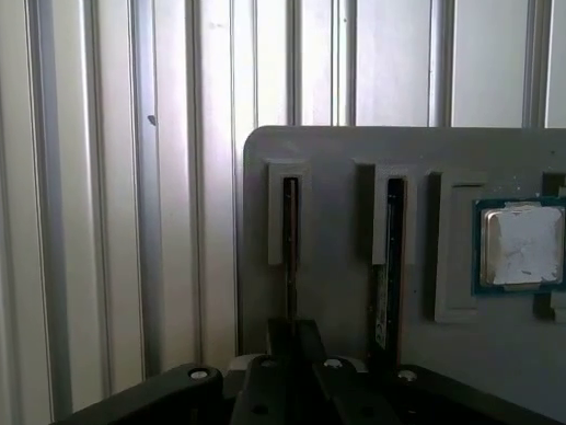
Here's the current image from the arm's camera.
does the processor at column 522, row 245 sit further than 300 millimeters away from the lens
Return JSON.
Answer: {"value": false}
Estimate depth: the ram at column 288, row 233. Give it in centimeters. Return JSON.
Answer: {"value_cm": 15.8}
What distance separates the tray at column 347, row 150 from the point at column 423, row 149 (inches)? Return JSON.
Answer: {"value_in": 1.2}
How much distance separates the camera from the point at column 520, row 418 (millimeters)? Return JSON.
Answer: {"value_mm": 88}
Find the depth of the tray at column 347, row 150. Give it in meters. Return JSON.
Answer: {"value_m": 0.167}
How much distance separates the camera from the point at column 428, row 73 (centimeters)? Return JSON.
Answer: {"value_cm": 17.6}
